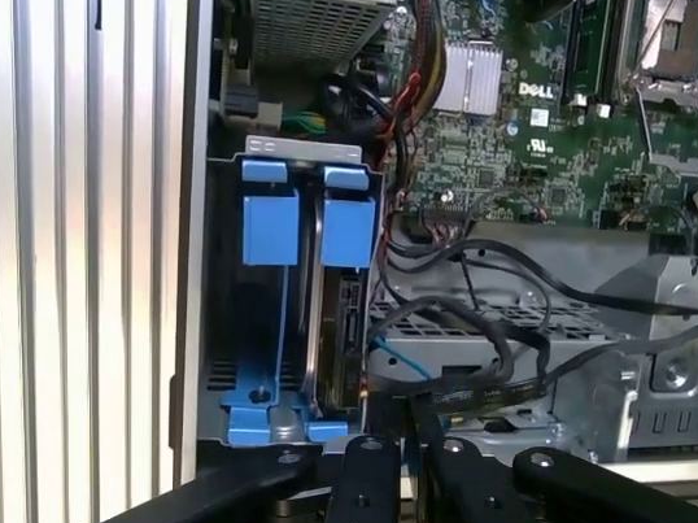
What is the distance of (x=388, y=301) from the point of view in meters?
0.352

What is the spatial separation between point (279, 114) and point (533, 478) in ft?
0.628

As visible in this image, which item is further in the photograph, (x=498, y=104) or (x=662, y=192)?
(x=662, y=192)

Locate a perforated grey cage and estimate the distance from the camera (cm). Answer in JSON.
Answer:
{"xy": [575, 322], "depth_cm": 33.4}

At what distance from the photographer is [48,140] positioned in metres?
0.314

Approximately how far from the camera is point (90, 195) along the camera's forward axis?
1.062 ft

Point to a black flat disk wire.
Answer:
[472,383]

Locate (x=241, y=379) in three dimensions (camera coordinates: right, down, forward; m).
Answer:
(-0.053, 0.059, 0.257)

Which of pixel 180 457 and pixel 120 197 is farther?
pixel 120 197

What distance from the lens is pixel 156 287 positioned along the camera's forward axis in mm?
340

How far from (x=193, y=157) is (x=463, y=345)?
0.586ft

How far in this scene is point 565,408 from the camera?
28.9 cm

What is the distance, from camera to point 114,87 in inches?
12.54

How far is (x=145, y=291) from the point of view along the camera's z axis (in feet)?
1.112

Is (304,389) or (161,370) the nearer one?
(304,389)

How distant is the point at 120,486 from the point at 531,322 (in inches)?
11.72

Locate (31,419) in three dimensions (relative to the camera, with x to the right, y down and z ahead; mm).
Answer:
(-205, 103, 334)

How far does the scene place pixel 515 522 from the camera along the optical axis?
0.087m

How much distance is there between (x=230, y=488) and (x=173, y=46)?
301 mm
